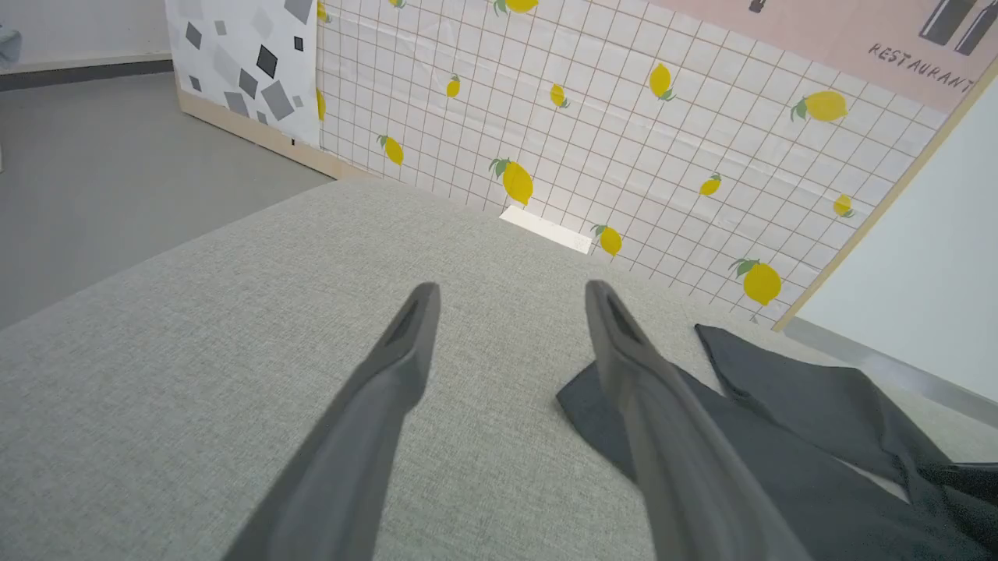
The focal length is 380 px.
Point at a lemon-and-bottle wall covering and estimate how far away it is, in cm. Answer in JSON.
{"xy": [705, 127], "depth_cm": 73.0}
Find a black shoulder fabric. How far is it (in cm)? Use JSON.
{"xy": [822, 402], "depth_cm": 28.8}
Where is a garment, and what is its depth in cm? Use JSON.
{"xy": [851, 520], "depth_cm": 20.4}
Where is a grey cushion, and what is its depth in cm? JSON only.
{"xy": [175, 372], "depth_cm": 19.2}
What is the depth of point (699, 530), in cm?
5.1
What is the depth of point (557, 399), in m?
0.226
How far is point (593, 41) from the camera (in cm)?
72.5
